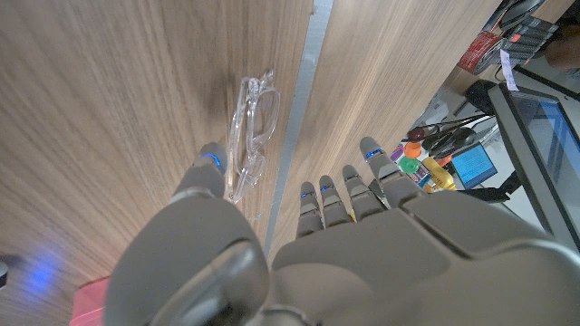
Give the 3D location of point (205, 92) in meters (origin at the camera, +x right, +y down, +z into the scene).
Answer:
(-0.069, -0.059, 0.162)

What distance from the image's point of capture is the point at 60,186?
0.527 feet

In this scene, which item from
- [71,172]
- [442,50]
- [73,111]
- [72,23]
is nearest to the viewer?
[72,23]

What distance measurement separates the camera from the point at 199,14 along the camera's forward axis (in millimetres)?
127

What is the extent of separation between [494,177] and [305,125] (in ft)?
6.927

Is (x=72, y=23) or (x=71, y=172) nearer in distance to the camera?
(x=72, y=23)

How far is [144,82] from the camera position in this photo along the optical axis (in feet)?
0.454

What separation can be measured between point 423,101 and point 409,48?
5.32 inches

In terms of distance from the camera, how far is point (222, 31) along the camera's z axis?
0.138 metres

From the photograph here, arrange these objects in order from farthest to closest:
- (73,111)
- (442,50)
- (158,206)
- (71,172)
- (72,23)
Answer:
(442,50)
(158,206)
(71,172)
(73,111)
(72,23)

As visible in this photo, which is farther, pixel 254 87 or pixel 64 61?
pixel 254 87

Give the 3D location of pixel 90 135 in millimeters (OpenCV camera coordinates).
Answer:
(-145, -25, 145)

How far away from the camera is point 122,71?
0.129 meters

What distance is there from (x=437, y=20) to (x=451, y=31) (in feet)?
0.139

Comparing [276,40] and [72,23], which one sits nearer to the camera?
[72,23]

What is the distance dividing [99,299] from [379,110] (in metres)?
0.435

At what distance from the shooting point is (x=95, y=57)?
4.67 inches

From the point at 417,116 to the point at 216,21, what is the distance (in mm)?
359

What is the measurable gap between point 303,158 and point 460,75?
2.154 ft

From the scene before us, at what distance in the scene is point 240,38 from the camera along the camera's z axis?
147 millimetres

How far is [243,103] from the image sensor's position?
183 mm

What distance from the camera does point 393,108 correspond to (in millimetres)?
307

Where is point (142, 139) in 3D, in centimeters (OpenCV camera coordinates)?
(-12.2, -2.5, 16.5)
